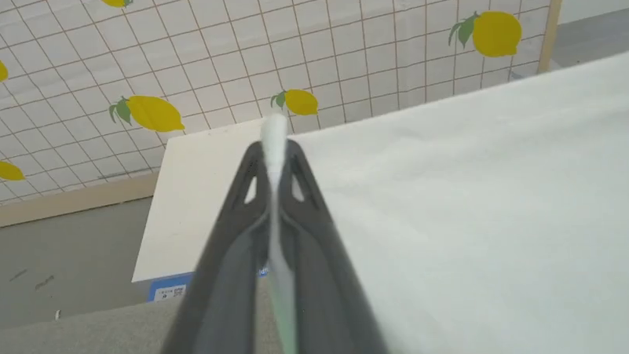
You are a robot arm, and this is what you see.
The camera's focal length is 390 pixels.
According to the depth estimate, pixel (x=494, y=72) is 67 centimetres from the camera.
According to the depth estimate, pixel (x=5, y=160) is 65 centimetres from the camera.
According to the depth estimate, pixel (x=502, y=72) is 67 centimetres from the camera.
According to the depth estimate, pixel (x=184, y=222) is 53 centimetres from the camera.
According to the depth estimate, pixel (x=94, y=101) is 59 centimetres from the camera.
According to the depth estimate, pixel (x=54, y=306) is 64 centimetres from the camera.
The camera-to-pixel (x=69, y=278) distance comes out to 67 centimetres.
